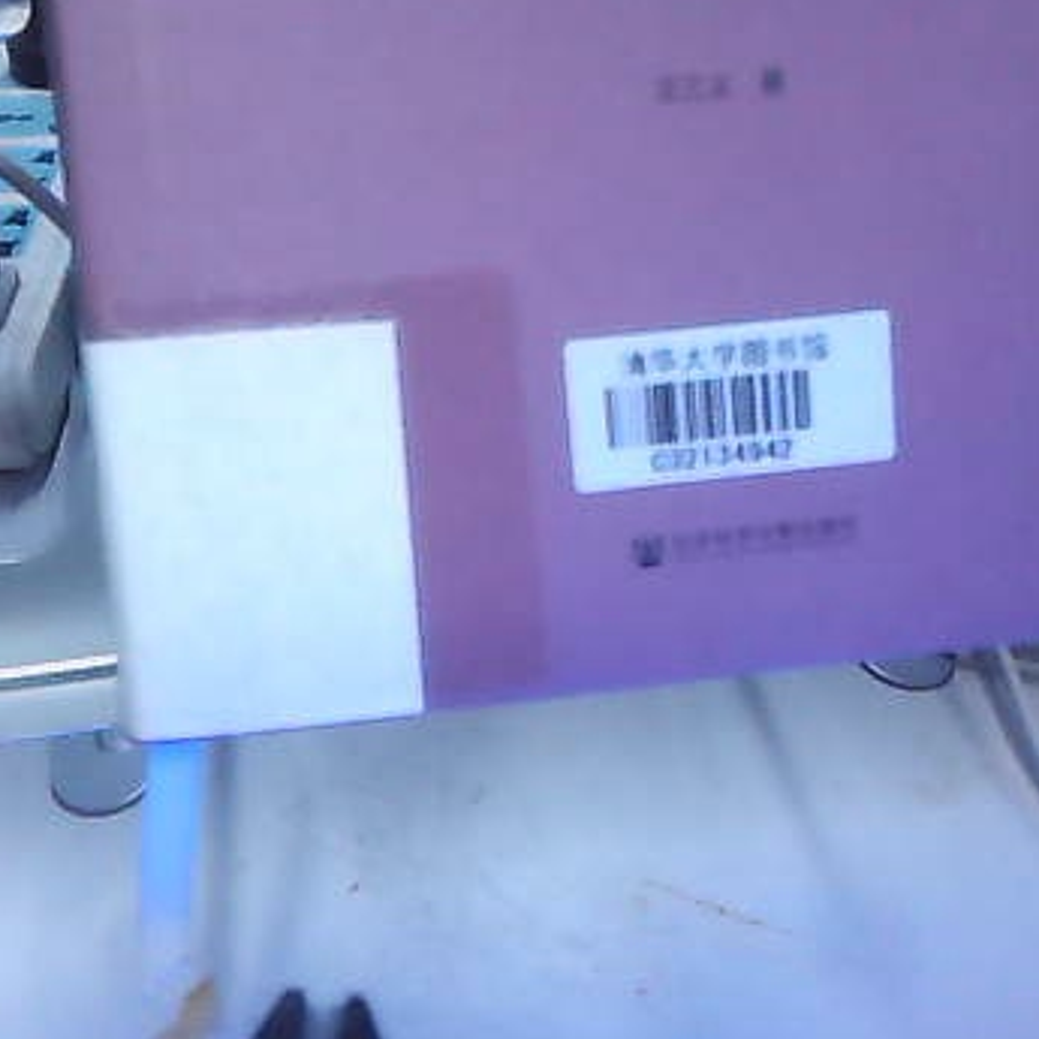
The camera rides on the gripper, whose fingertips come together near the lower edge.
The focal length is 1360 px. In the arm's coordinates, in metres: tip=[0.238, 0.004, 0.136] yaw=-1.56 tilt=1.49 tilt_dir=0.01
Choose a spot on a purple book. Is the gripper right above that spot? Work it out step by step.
Purple book: at (673, 197)
Going straight down, the gripper lands: below the picture
Gap right in the picture ≈ 0.034 m
Gap up in the picture ≈ 0.090 m
Picture right, in the arm's axes = (cos(yaw), sin(yaw)) = (cos(-1.56), sin(-1.56)) = (0.011, -1.000)
Picture up, in the arm's axes = (-sin(yaw), cos(yaw)) = (1.000, 0.011)
Move = gap right × picture right + gap up × picture up = 0.034 × (0.011, -1.000) + 0.090 × (1.000, 0.011) = (0.090, -0.033) m
New position = tip + move = (0.238, 0.004) + (0.090, -0.033) = (0.328, -0.029) m
Length of the move = √(0.090² + (-0.033)²) = 0.096 m
Lined up (within 0.02 m)? 0.096 ≥ 0.02, so no
